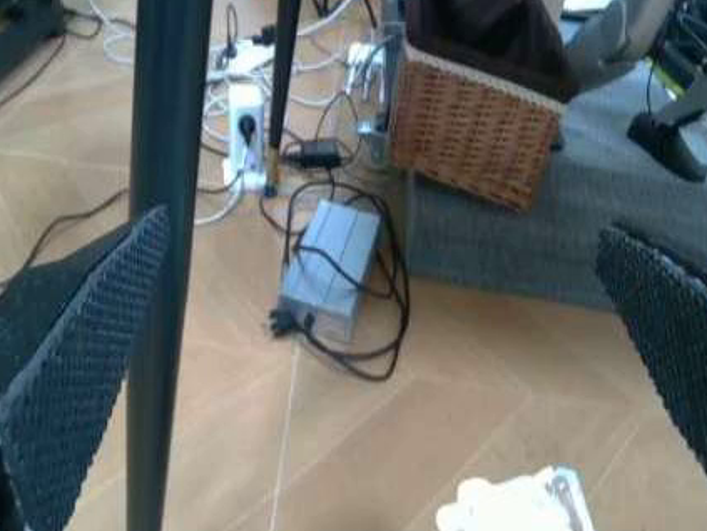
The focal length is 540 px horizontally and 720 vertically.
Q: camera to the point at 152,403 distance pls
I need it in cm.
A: ~43.6 cm
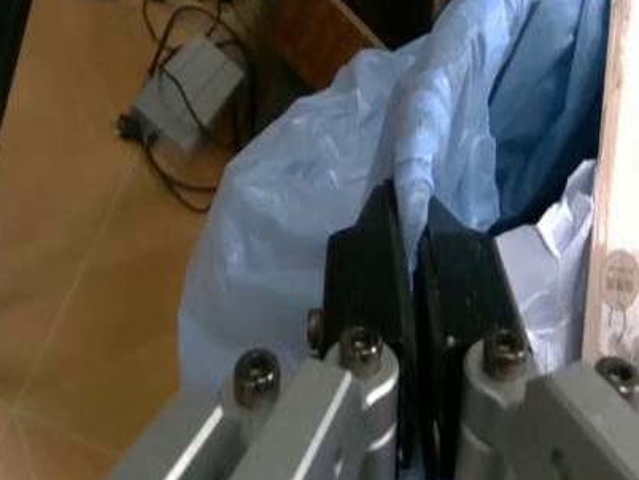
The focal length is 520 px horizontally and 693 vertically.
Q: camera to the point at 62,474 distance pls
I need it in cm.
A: ~78.0 cm
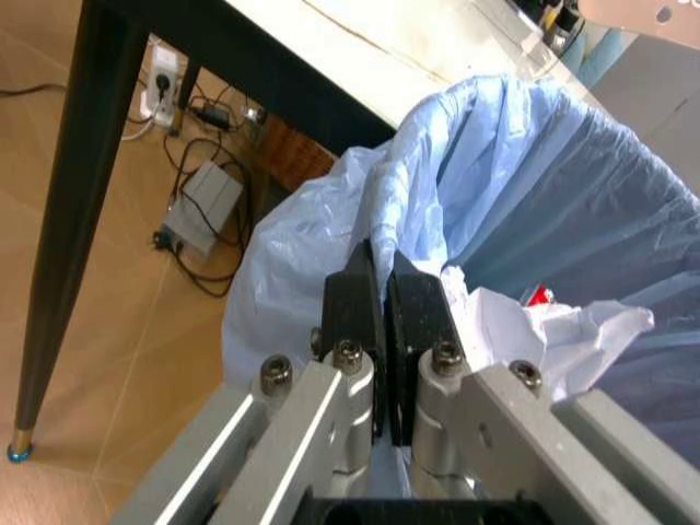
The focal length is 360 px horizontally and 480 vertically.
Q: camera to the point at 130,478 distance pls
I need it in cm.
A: ~70.0 cm
